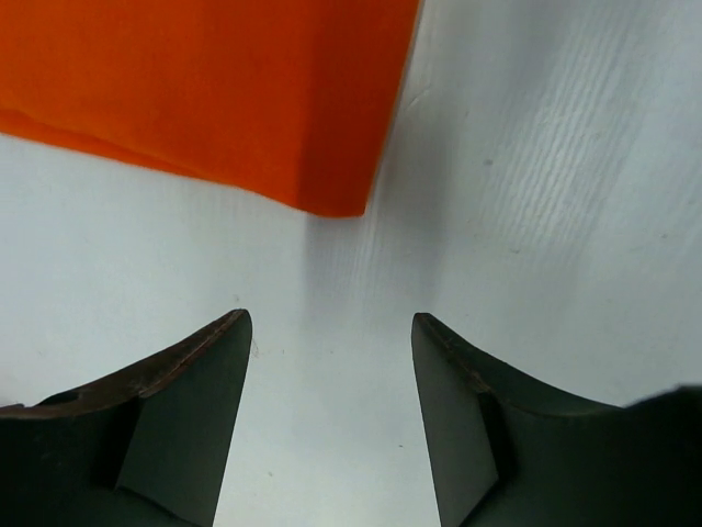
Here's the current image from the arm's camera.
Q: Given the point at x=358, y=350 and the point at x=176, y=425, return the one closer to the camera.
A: the point at x=176, y=425
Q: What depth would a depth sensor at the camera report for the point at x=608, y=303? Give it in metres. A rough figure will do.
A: 0.17 m
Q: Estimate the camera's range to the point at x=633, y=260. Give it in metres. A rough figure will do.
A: 0.16 m
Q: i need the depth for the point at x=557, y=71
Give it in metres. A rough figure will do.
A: 0.14 m
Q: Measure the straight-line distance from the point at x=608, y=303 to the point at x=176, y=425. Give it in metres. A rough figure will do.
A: 0.17 m
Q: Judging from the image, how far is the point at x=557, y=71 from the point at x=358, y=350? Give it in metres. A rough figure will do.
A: 0.14 m
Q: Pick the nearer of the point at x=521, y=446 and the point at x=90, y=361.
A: the point at x=521, y=446
